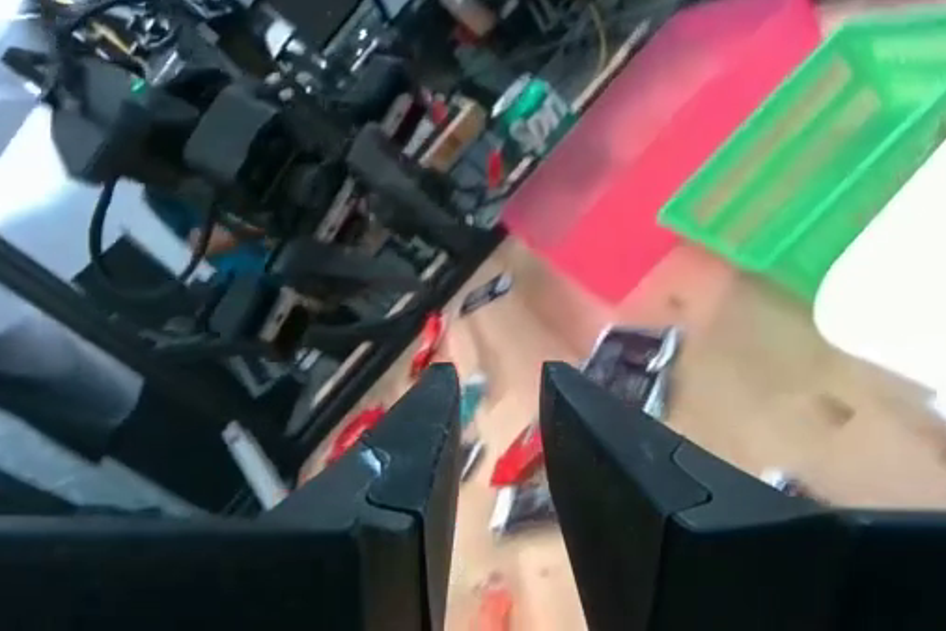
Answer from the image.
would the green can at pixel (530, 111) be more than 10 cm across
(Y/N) N.
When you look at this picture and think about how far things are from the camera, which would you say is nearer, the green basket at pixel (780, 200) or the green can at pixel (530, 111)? The green basket.
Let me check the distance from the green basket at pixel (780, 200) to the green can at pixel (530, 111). 29.6 cm.
